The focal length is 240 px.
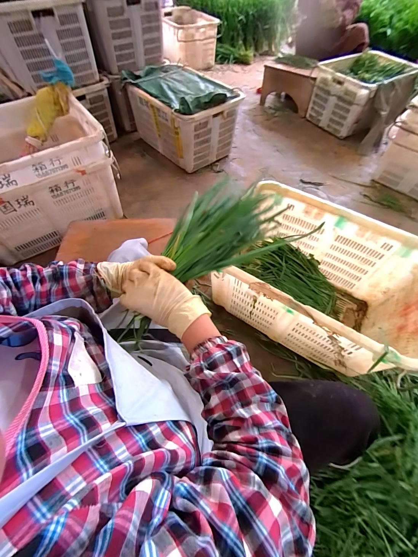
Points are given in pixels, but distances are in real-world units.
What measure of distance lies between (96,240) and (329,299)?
95.8cm

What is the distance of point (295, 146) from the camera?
161.1cm

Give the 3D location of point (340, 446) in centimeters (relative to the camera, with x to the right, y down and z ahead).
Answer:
(20.8, 26.7, 38.1)

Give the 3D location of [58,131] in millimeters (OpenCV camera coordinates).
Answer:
(-702, -683, 1115)

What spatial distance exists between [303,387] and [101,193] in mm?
1062

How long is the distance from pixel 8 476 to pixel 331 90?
209.1cm

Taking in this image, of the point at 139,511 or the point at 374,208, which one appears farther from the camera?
the point at 374,208

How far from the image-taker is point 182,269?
41.8cm

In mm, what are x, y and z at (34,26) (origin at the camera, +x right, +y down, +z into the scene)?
(-731, -1052, 1001)

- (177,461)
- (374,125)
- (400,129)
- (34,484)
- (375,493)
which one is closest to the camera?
(34,484)

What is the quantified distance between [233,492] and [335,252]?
93.6cm

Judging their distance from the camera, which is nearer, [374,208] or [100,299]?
[100,299]

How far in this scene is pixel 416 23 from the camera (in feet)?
5.78

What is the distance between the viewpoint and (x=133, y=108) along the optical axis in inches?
57.26

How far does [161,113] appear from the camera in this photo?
125.2 centimetres

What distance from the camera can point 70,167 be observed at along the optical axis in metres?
0.89

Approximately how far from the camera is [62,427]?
0.19 meters

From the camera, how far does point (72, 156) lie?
86.9 cm

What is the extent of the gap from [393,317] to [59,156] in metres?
1.26

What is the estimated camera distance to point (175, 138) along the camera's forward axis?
1.30 metres

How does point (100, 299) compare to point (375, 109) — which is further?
point (375, 109)

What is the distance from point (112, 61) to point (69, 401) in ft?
5.67

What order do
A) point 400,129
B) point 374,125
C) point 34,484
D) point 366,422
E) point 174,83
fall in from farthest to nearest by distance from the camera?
1. point 374,125
2. point 174,83
3. point 400,129
4. point 366,422
5. point 34,484
